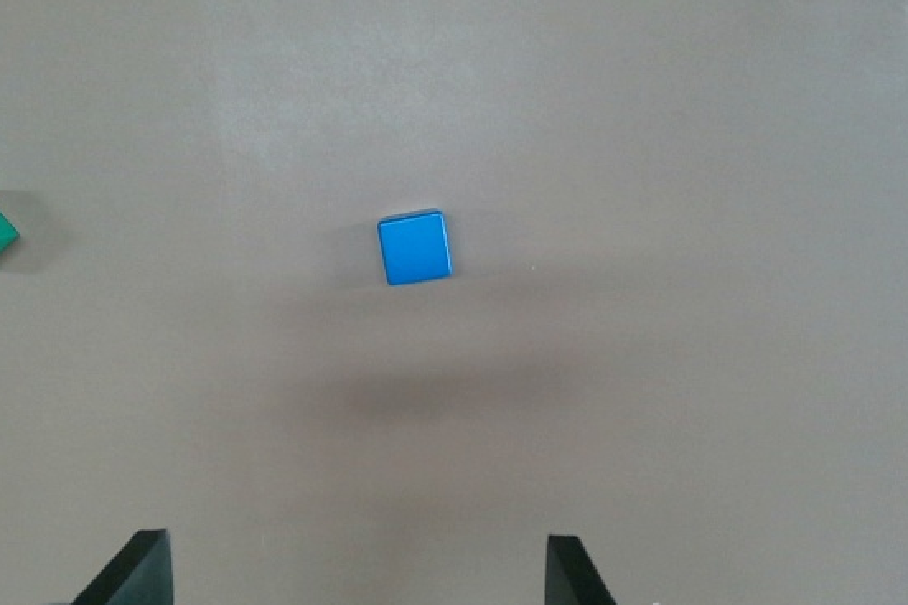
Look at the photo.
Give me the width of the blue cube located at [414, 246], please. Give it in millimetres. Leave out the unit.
49
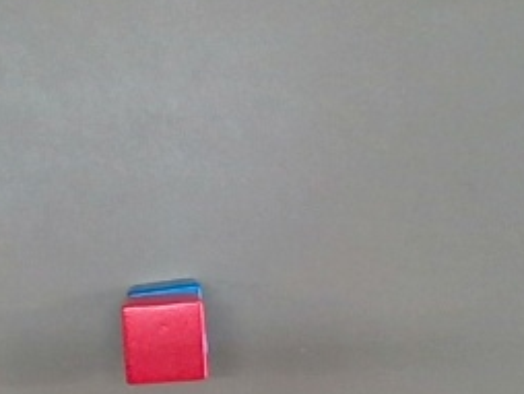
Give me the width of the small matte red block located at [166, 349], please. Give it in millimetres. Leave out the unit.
48
